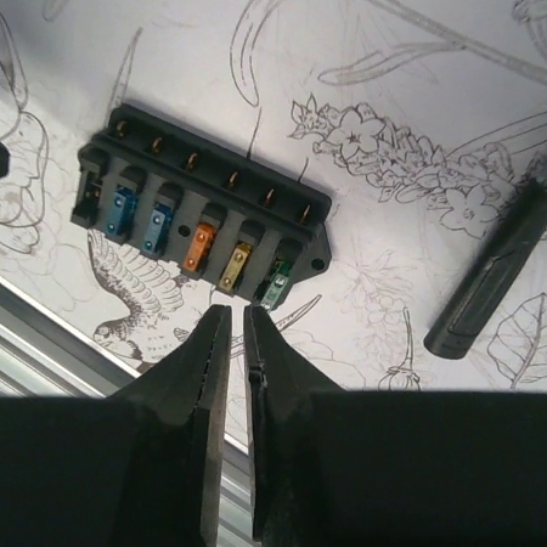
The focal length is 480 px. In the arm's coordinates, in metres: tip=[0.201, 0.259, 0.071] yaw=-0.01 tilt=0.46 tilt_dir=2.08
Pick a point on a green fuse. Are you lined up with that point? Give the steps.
Green fuse: at (281, 270)
Where the gripper would land: (249, 266)
Offset right in the image ≈ 0.012 m
Offset up in the image ≈ 0.001 m
Image right, in the arm's axes = (cos(yaw), sin(yaw)) = (cos(-0.01), sin(-0.01)) = (1.000, -0.010)
Image up, in the arm's axes = (-sin(yaw), cos(yaw)) = (0.010, 1.000)
Move = offset right × image right + offset up × image up = 0.012 × (1.000, -0.010) + 0.001 × (0.010, 1.000) = (0.012, 0.001) m
Goal = tip + move = (0.201, 0.259) + (0.012, 0.001) = (0.213, 0.260) m
Distance to move = √(0.012² + 0.001²) = 0.012 m
Lined up (within 0.02 m)? 0.012 < 0.02, so yes
